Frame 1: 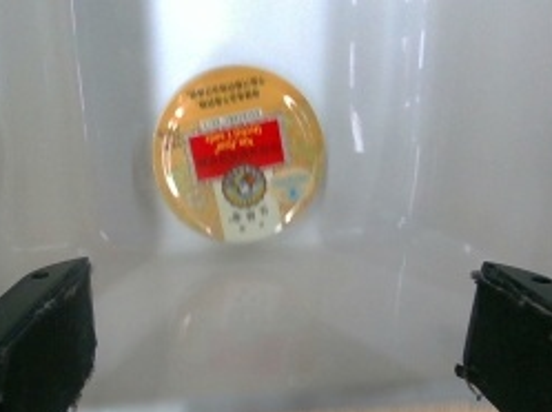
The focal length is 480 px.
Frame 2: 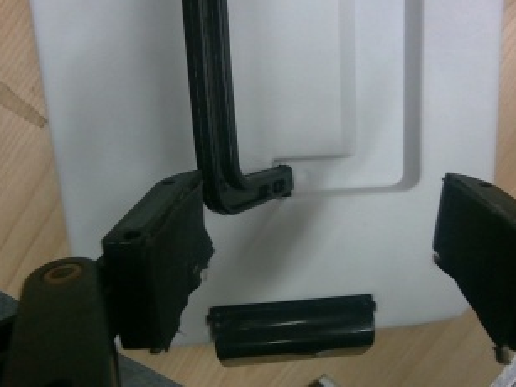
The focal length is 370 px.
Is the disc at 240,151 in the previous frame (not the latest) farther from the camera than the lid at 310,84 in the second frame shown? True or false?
True

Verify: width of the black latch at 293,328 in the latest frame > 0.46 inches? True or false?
True

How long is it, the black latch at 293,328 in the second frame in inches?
2.7 inches

